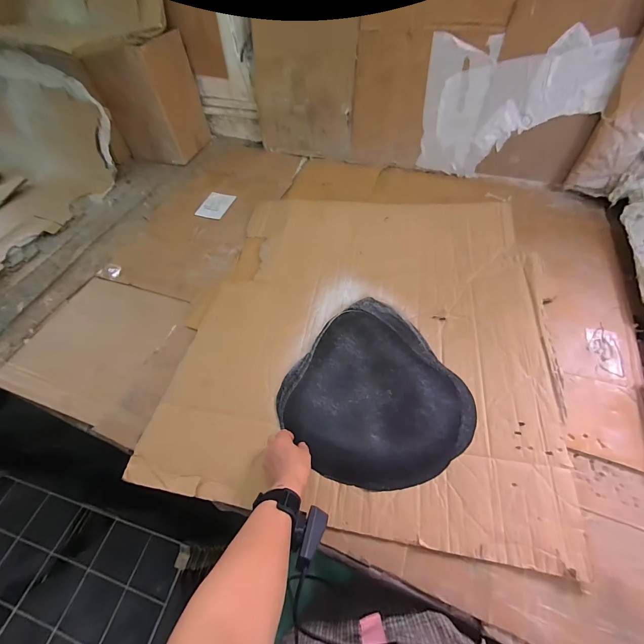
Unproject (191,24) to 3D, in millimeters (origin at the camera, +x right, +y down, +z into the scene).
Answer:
(-460, -1049, 1073)

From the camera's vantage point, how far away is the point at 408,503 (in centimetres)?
52.7

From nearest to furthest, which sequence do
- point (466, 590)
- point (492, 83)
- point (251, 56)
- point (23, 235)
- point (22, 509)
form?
point (466, 590) < point (22, 509) < point (492, 83) < point (23, 235) < point (251, 56)

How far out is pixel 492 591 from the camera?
0.458m

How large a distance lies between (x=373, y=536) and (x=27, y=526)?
0.798 metres

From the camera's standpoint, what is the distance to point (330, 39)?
959 millimetres

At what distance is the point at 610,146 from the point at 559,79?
0.779ft

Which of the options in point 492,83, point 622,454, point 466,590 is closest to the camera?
point 466,590

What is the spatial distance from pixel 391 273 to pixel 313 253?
0.751ft

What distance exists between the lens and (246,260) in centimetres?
88.8

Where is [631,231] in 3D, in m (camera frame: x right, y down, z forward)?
(0.796, -0.233, 0.783)

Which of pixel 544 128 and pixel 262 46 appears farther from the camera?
pixel 262 46

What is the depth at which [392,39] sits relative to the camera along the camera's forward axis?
2.963 feet

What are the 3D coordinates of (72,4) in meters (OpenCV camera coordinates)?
(-0.917, -1.169, 1.119)

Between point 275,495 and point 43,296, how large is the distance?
0.934m

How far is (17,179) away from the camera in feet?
3.780

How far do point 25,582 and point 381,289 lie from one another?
1020 mm

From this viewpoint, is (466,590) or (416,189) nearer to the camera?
(466,590)

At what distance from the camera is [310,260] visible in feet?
2.839

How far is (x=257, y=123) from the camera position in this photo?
1.285m

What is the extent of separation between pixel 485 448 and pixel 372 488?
0.221 m

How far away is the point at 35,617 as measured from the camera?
61.0 centimetres

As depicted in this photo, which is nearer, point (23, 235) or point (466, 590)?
point (466, 590)
